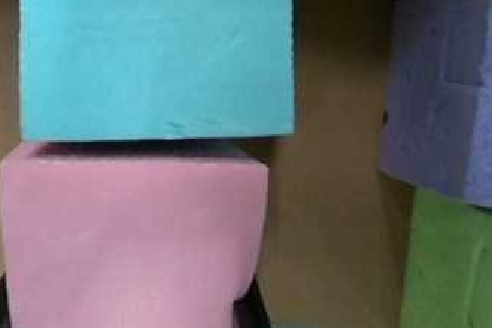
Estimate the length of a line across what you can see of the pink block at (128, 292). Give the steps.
True span ≈ 5.4 cm
Endpoints: (8, 292), (245, 292)
Apparent span = 245 - 8 = 237 px
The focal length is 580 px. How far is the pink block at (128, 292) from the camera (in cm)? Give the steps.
Distance from the camera = focal length × true span / apparent span = 580 × 5.4 / 237 = 13.2 cm
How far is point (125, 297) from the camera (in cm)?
12.8
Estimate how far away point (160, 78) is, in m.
0.125
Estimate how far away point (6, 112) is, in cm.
18.2
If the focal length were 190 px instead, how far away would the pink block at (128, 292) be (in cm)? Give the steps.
Distance from the camera = focal length × true span / apparent span = 190 × 5.4 / 237 = 4.3 cm
